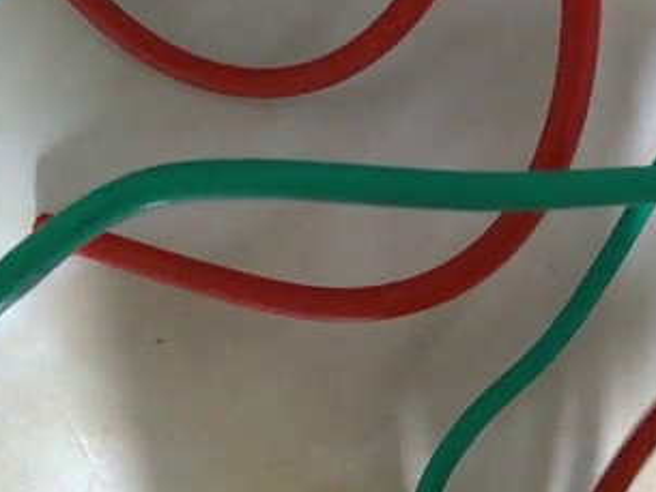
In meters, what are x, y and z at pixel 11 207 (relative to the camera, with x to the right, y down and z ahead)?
(-0.033, -0.004, 0.093)

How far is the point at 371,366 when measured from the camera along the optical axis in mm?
97

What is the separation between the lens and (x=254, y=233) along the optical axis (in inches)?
3.76

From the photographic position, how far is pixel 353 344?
0.096 metres

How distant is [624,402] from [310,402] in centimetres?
3.8

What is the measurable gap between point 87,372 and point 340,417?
0.091ft

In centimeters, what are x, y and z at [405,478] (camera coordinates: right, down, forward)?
(0.9, 2.7, 9.7)

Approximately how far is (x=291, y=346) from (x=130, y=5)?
0.136ft

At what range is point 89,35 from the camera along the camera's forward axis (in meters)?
0.094

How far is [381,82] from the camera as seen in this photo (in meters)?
0.098

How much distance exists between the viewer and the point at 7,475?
0.300 ft

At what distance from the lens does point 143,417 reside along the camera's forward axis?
0.307ft

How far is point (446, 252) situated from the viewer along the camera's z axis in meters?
0.098

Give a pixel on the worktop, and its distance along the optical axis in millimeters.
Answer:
[175,447], 94 millimeters

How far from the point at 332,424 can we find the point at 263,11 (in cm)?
4.7
